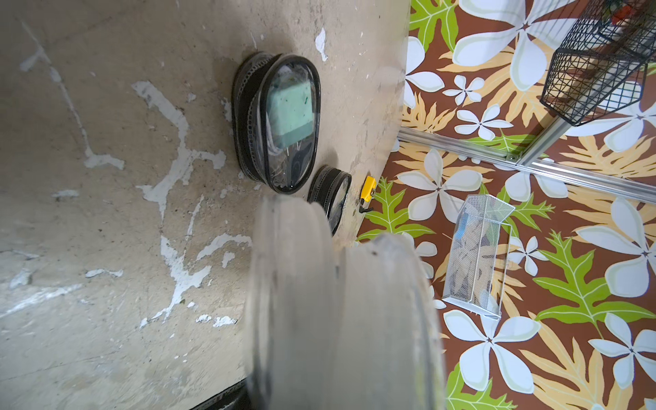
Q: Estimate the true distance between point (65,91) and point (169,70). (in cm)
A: From point (65,91) to point (169,70) it is 4.5 cm.
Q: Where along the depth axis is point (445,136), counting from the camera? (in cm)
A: In this image, the depth of point (445,136) is roughly 79.8 cm.
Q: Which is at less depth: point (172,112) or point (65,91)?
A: Looking at point (172,112) and point (65,91), what sits nearer the lens is point (65,91).
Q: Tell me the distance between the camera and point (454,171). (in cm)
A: The camera sees point (454,171) at a depth of 78.3 cm.
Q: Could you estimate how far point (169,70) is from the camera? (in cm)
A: The picture puts point (169,70) at a depth of 12.7 cm.
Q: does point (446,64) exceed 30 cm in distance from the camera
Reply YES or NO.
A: YES
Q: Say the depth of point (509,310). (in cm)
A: In camera coordinates, point (509,310) has a depth of 61.0 cm.
